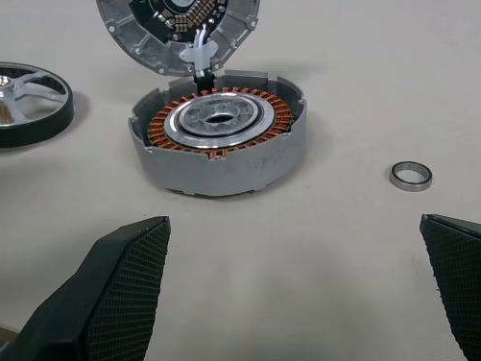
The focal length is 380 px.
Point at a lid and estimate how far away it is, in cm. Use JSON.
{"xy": [178, 13], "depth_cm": 21.7}
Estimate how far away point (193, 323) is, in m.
0.142
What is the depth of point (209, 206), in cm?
18.6
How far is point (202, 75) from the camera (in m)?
0.232
